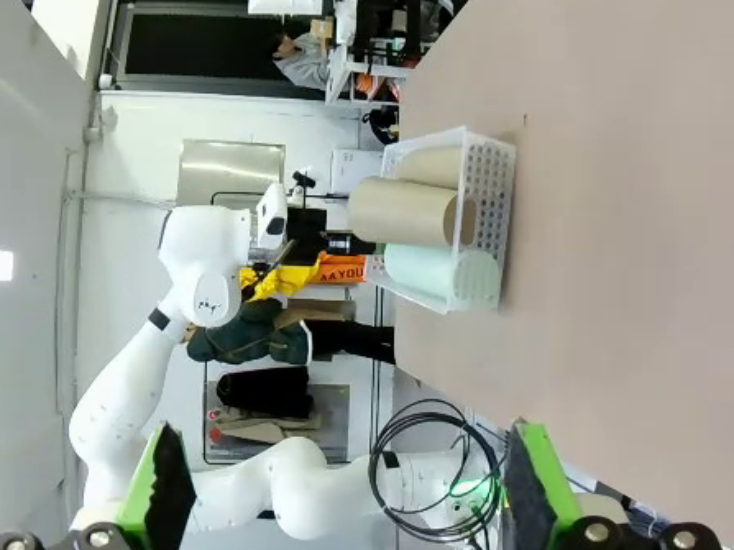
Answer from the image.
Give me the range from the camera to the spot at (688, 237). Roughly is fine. 15 in, roughly.
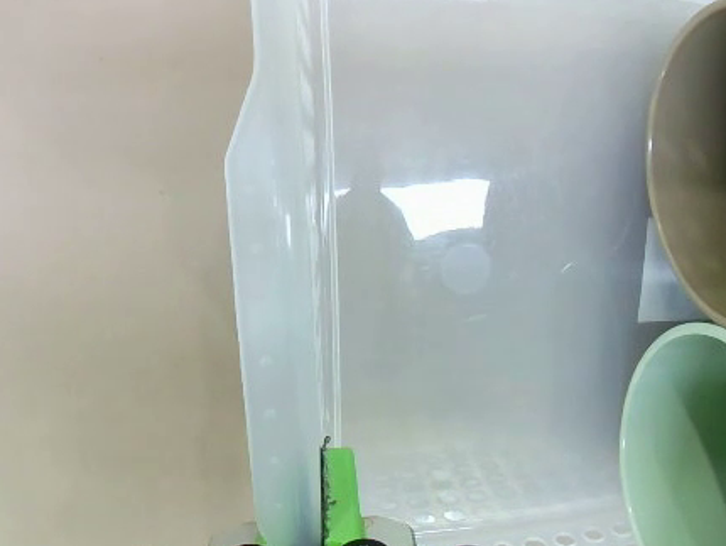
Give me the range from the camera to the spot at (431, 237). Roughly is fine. 8 in, roughly.
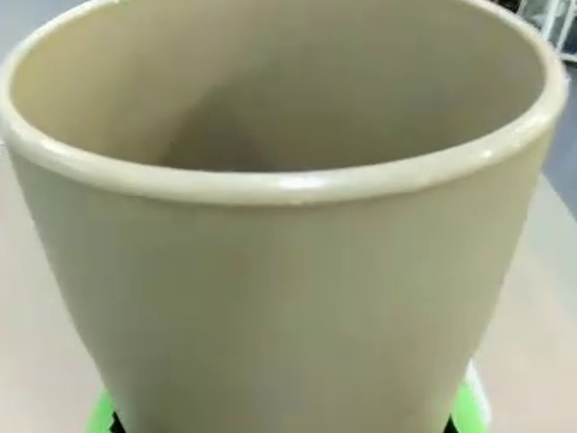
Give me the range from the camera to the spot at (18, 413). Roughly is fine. 17 in, roughly.
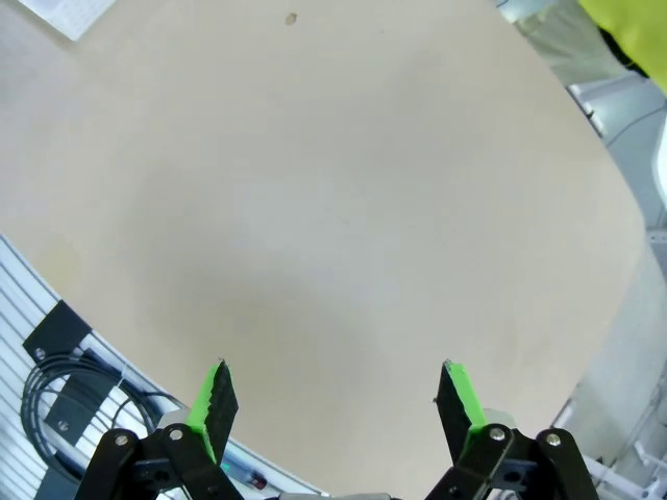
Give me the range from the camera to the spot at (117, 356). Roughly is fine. 17 in, roughly.
